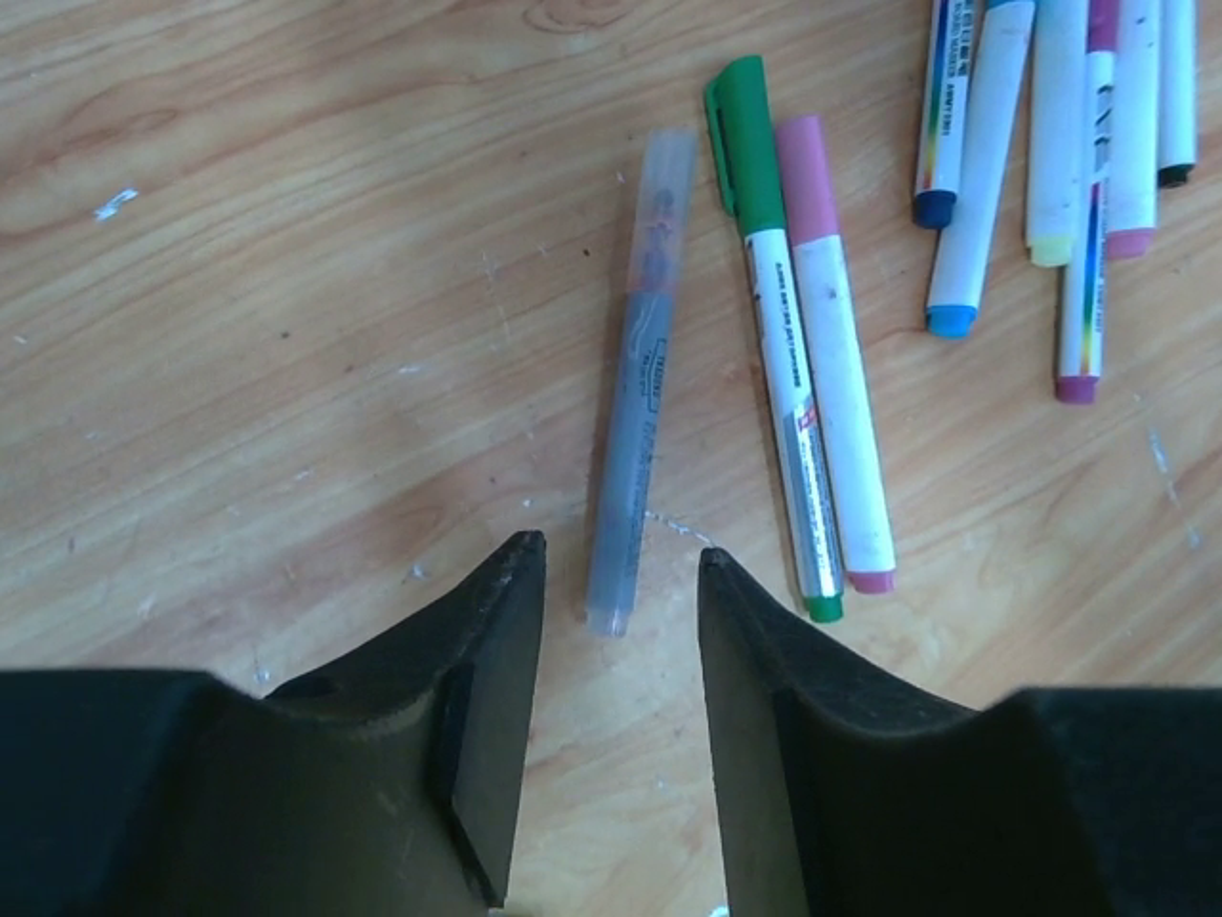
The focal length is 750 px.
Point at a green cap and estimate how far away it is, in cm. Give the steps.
Location: (736, 96)
Endpoints: (731, 64), (756, 232)
Size in the image = sqrt((756 - 731)^2 + (232 - 64)^2) = 170 px
True size: about 4.0 cm
Distance from the camera = focal length * true size / size in the image = 750 * 4.0 / 170 = 17.6 cm
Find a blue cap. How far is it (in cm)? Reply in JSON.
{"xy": [944, 319], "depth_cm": 20.0}
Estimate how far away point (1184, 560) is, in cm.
23.6
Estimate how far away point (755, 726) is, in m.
0.082
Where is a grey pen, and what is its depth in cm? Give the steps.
Location: (663, 195)
Endpoints: (603, 635), (673, 129)
Size in the image = sqrt((673 - 603)^2 + (635 - 129)^2) = 511 px
True size: about 12.0 cm
Distance from the camera = focal length * true size / size in the image = 750 * 12.0 / 511 = 17.6 cm
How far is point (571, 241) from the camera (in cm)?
17.8
